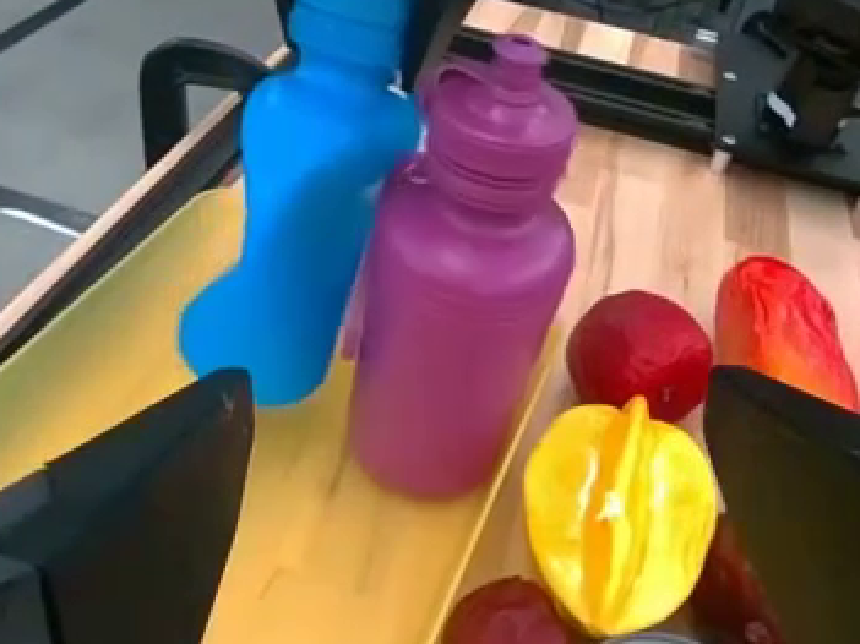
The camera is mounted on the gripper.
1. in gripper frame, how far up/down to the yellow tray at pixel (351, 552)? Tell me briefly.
It's 0.166 m down.
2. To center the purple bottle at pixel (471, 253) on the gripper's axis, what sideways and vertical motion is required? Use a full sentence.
It's 0.007 m to the right and 0.032 m down in the gripper's frame.
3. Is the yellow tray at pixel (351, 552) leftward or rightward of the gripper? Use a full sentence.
In the photo, the yellow tray is found to the left of the gripper.
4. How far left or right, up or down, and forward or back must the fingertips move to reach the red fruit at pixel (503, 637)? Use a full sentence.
Your fingertips get to the red fruit at pixel (503, 637) if you move the hand 0.018 m to the right, 0.156 m down and 0.113 m forward.
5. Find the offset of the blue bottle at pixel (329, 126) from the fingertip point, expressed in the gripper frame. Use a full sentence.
For the tool tip to get to the blue bottle at pixel (329, 126), move it 0.041 m to the left, 0.007 m up and 0.173 m forward.
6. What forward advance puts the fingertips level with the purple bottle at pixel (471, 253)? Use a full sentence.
Projected onto the approach axis, the distance from the fingertips to the purple bottle at pixel (471, 253) comes to 0.155 m.
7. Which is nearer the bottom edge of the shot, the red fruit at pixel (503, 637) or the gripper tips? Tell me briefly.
The red fruit at pixel (503, 637) is closer to the bottom edge than the gripper tips.
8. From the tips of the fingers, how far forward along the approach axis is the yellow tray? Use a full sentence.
The fingertips would draw even with the yellow tray after a forward move of 0.168 m.
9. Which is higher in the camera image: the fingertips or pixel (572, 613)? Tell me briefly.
In the camera image, the fingertips appear higher than pixel (572, 613).
